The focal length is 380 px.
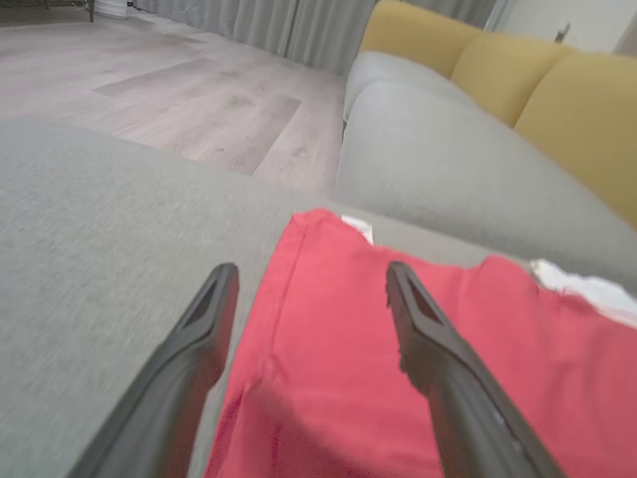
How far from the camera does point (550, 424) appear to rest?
7.41 inches

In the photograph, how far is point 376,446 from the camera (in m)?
0.142

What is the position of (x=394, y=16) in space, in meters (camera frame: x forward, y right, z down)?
(2.432, 0.488, -1.424)

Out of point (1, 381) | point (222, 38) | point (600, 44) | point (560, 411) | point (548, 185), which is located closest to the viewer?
point (1, 381)

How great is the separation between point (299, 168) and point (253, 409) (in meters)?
1.283

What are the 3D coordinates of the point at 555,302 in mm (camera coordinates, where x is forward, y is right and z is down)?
(294, 184, 49)

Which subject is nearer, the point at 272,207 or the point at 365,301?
the point at 365,301

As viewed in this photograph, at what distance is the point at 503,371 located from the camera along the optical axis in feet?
0.695

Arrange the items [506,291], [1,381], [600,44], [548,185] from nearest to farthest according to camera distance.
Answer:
[1,381] → [506,291] → [548,185] → [600,44]

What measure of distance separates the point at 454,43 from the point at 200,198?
259.9cm

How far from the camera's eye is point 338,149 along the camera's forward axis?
5.553ft

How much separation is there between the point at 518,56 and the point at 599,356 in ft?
5.687

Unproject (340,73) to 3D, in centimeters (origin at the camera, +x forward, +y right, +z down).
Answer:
(339.2, 19.8, -147.1)

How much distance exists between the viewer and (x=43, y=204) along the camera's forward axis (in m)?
0.240

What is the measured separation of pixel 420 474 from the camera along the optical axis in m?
0.135

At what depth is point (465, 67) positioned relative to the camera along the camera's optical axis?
224.7cm

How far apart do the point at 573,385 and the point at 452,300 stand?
85mm

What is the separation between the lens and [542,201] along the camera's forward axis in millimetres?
639

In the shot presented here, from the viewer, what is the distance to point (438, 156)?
696 millimetres

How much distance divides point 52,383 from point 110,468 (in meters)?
0.125

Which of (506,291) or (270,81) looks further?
(270,81)

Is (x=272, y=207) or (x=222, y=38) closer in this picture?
(x=272, y=207)

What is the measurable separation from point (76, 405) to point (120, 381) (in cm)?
1.8
